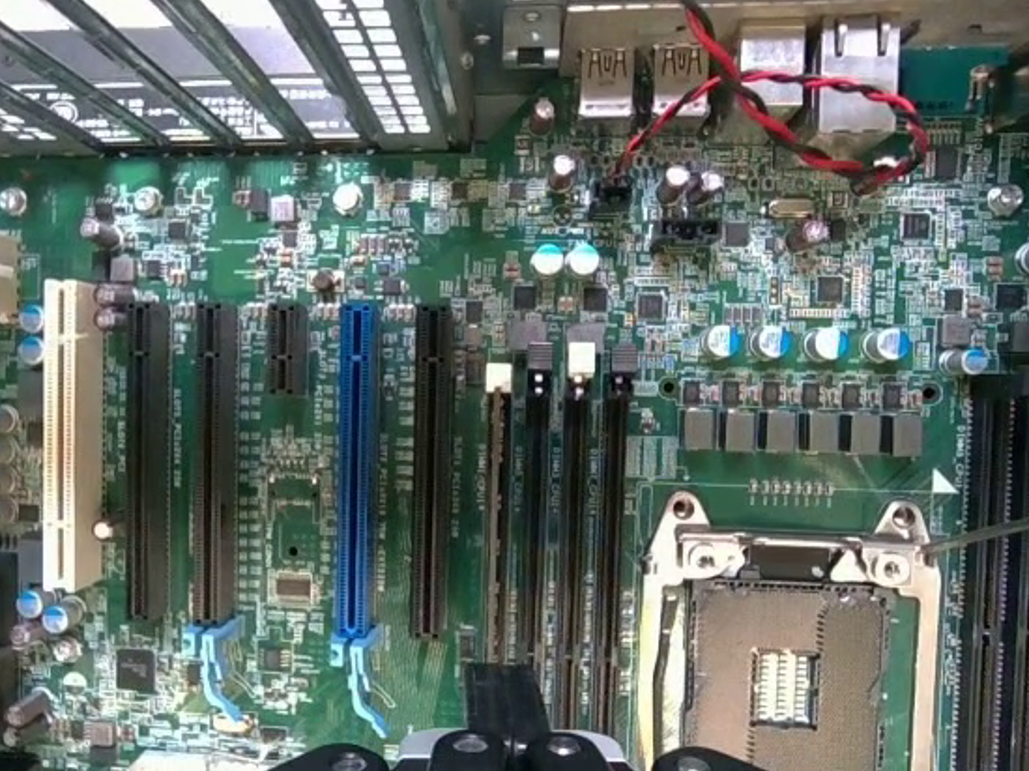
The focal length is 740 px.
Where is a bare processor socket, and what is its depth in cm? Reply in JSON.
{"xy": [792, 672], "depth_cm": 19.6}
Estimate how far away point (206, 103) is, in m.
0.178
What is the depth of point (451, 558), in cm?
20.5
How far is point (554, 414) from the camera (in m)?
0.201
